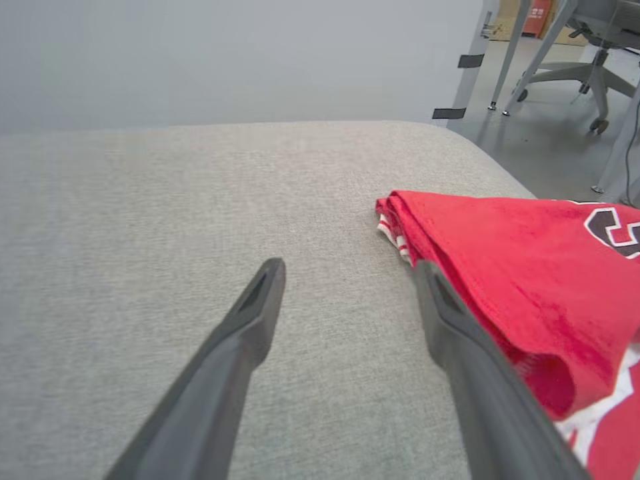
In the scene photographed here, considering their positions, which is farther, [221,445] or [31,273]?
[31,273]

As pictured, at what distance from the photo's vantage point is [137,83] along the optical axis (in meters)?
0.51

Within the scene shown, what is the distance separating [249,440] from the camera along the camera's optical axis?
138 mm

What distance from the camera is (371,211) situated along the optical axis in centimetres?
25.2

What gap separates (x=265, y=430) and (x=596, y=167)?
1600 mm

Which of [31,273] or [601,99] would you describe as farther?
[601,99]

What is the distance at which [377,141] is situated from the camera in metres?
0.35

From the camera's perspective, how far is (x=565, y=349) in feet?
0.46

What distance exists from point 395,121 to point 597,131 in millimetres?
1565

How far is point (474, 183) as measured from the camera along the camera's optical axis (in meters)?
0.31

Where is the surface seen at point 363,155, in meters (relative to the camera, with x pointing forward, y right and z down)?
(0.321, 0.044, -0.084)

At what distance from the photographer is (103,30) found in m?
0.46

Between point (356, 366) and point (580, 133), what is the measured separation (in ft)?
5.99

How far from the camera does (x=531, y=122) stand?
1.50 meters

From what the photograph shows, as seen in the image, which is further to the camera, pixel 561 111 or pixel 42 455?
pixel 561 111

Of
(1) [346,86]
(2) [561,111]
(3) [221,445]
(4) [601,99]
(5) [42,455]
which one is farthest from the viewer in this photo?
(2) [561,111]

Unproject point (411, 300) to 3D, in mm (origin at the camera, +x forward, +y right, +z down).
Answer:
(193, 55, 36)

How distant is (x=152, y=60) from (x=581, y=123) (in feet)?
6.16

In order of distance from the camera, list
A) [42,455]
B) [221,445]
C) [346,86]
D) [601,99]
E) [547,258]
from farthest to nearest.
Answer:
[601,99] > [346,86] > [547,258] > [42,455] > [221,445]

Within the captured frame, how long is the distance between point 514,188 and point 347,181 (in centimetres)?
16.9

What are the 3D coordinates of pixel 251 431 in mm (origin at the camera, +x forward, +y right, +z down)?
(140, -29, 82)

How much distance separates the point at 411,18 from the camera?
1.615ft

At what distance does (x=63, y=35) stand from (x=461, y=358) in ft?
2.07
